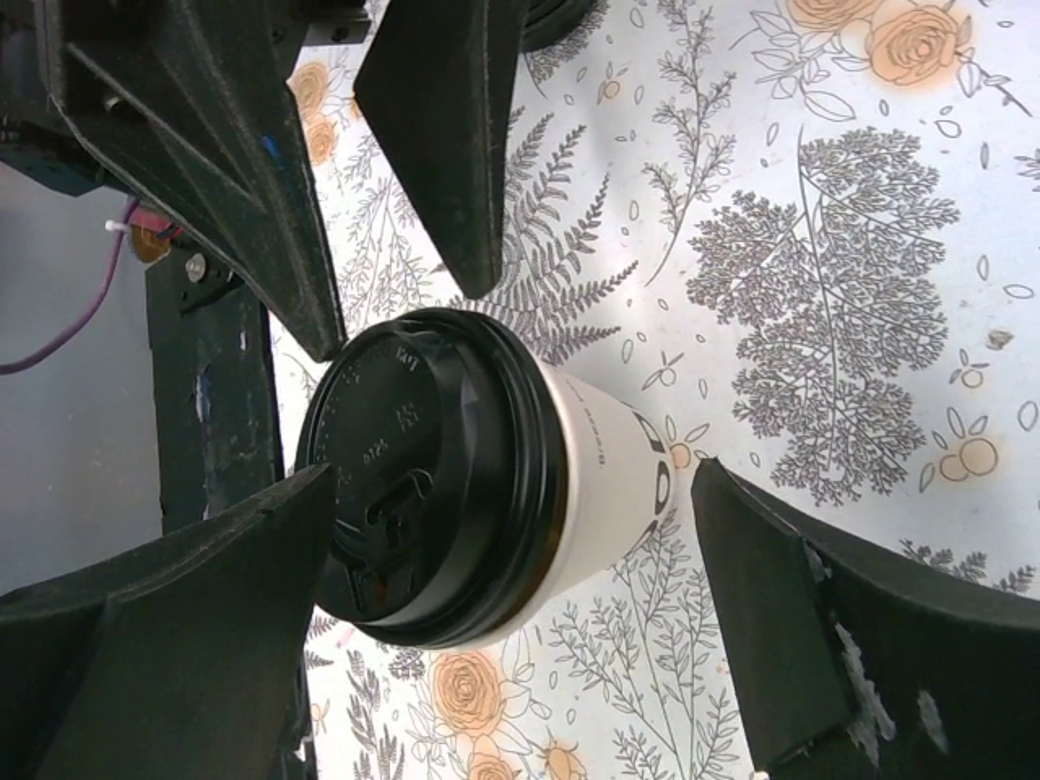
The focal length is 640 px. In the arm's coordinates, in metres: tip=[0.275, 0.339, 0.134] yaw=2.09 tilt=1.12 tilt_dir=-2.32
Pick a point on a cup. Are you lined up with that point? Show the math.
Cup: pixel (499, 480)
Spot straight below the gripper: (514, 479)
Error right in the image ≈ 0.001 m
Error up in the image ≈ 0.000 m
Image right, in the arm's axes = (cos(yaw), sin(yaw)) = (cos(2.09), sin(2.09)) = (-0.496, 0.868)
Image up, in the arm's axes = (-sin(yaw), cos(yaw)) = (-0.868, -0.496)
Move = error right × image right + error up × image up = 0.001 × (-0.496, 0.868) + 0.000 × (-0.868, -0.496) = (0.000, 0.001) m
Goal = tip + move = (0.275, 0.339) + (0.000, 0.001) = (0.275, 0.340) m
Length of the move = √(0.000² + 0.001²) = 0.001 m
Lined up (within 0.02 m)? 0.001 < 0.02, so yes
